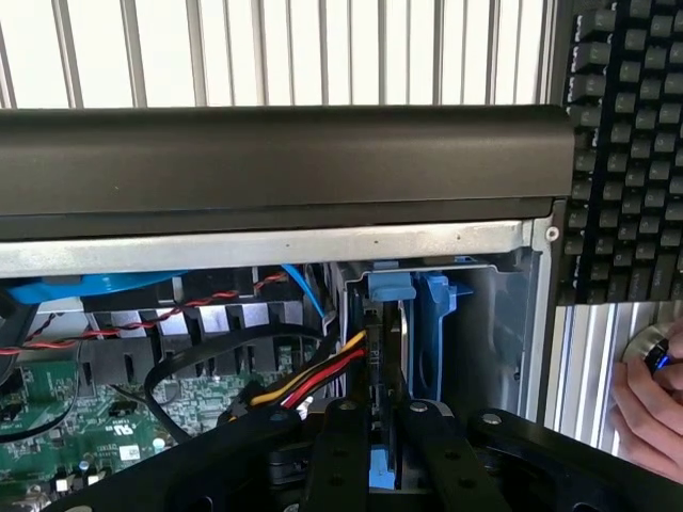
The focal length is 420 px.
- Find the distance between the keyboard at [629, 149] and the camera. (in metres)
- About 0.287m.
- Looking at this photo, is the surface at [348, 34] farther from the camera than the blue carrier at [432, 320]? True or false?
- True
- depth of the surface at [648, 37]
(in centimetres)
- That's 27.1cm.
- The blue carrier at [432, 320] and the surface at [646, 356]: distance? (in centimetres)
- Looks like 27.7cm.
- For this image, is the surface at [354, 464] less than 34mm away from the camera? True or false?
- False
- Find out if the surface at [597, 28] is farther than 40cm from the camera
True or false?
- False
